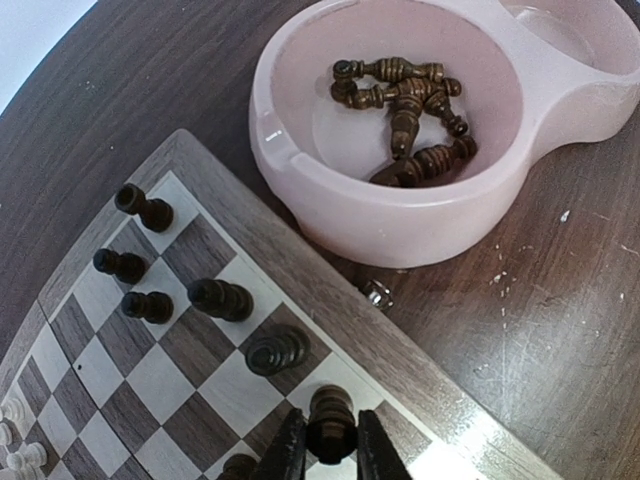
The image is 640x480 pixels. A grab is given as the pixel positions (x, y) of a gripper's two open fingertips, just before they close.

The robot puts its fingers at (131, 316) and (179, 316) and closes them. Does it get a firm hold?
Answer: Yes

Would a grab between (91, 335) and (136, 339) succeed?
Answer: No

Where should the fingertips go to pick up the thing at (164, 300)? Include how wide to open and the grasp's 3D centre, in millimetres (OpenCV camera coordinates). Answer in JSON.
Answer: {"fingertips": [[144, 332], [168, 283]], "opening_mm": 27, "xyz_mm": [-81, 27, 142]}

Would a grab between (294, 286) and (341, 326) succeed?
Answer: No

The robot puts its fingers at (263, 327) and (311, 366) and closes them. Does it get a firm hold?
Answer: Yes

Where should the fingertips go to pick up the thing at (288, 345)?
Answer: [[270, 309], [302, 390]]

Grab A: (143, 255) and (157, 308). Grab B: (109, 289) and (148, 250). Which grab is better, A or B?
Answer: B

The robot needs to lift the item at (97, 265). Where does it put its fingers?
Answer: [[120, 244], [134, 291]]

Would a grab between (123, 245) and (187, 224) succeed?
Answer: No

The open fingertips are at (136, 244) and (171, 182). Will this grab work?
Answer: Yes

